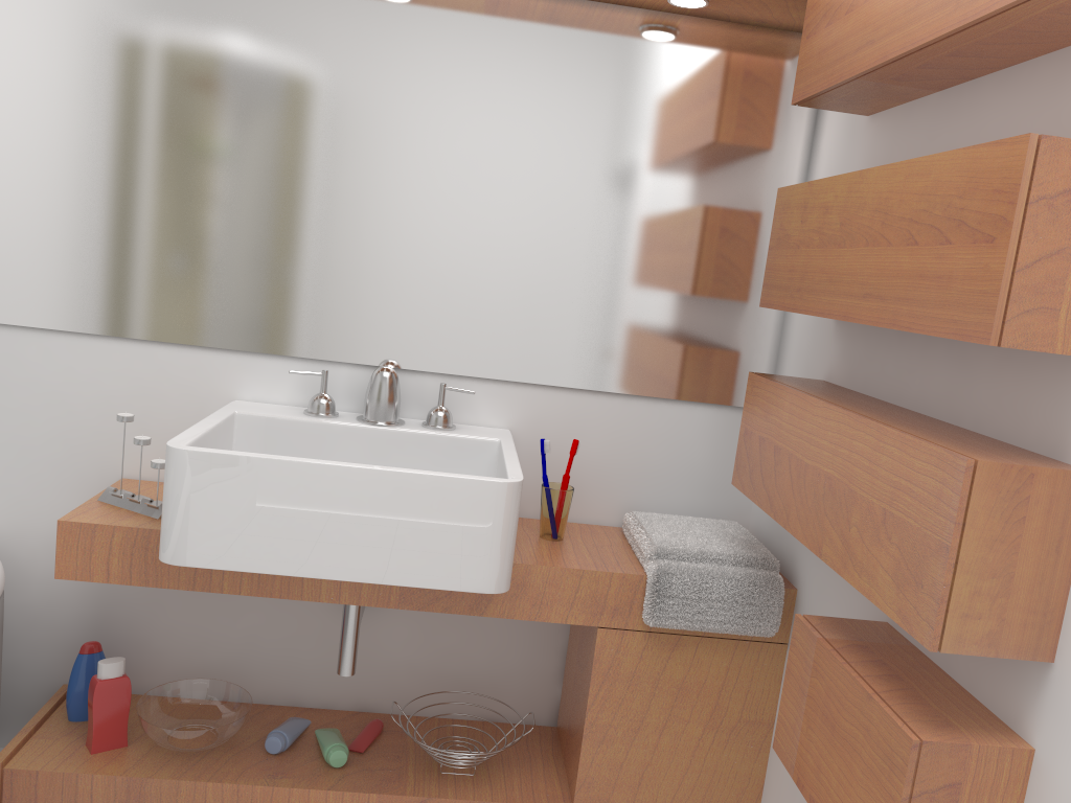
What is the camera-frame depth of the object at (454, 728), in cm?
213.8
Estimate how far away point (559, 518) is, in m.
2.095
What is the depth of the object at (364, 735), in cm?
219.8
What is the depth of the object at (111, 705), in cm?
202.5
